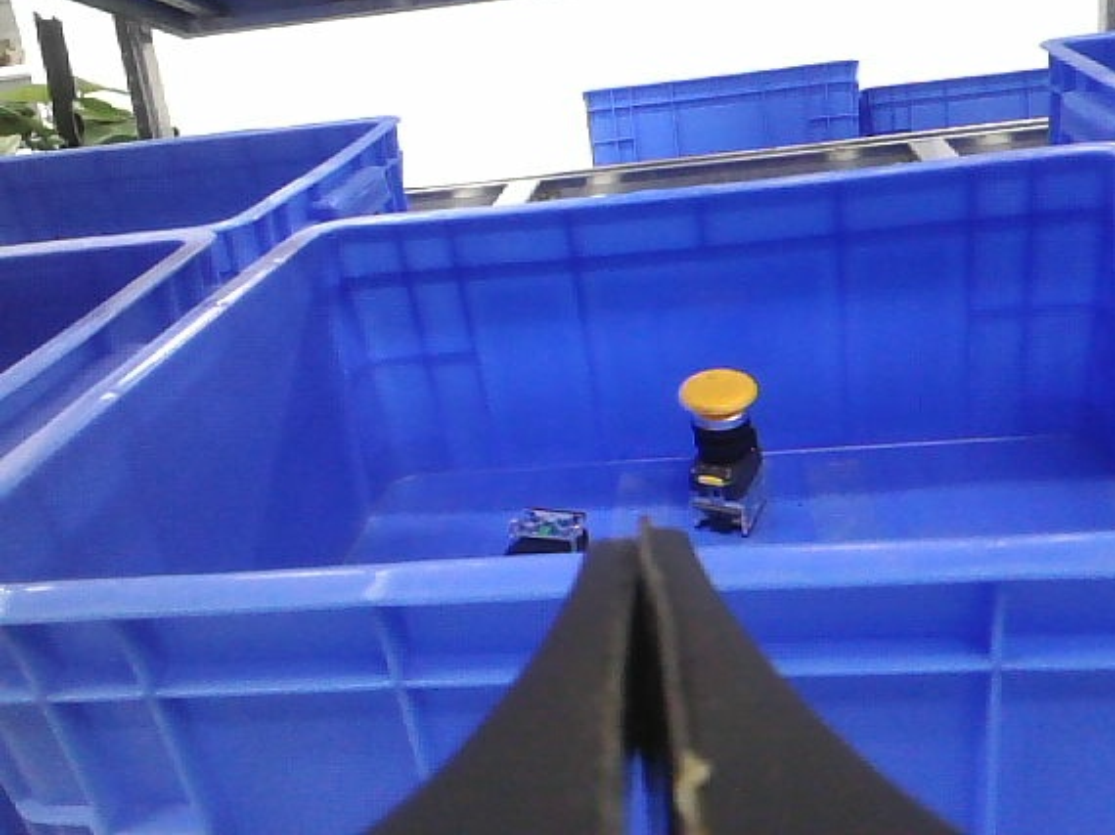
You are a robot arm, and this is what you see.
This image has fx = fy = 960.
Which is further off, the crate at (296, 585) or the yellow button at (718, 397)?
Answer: yellow button
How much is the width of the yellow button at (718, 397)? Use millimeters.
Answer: 38
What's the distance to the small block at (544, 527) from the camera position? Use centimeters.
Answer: 46.9
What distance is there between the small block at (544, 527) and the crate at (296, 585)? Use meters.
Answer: 0.248
